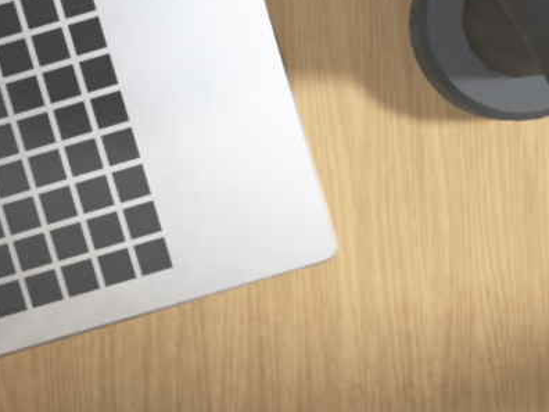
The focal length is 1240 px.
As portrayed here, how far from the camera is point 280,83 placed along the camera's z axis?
2.009ft

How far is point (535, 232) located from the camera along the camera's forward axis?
63.5cm

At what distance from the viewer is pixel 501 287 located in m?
0.636

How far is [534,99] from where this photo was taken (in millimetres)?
595

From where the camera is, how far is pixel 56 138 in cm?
61.0

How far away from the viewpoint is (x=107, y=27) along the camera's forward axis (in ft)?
1.991

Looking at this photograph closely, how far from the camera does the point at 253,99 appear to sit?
2.009 ft

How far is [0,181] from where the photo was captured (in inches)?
24.00
